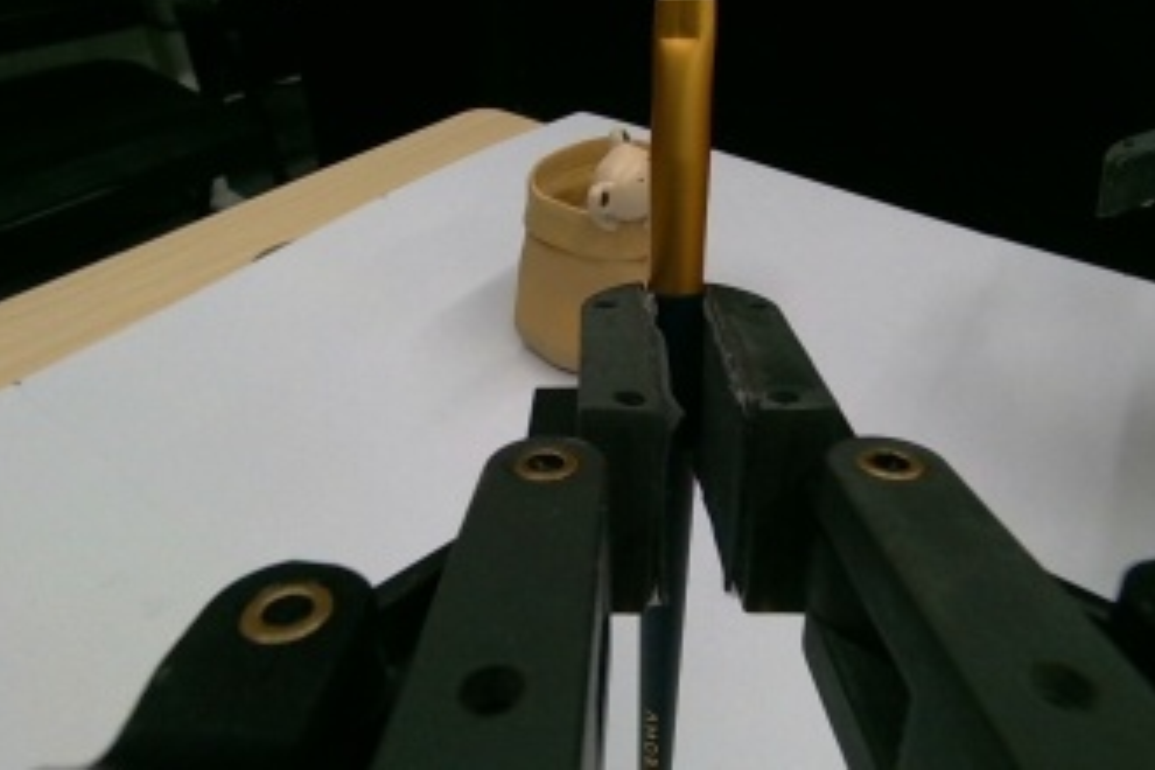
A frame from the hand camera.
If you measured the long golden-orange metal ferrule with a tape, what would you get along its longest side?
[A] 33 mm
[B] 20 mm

A

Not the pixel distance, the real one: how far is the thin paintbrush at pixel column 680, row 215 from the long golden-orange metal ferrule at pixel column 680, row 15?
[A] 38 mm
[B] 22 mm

B

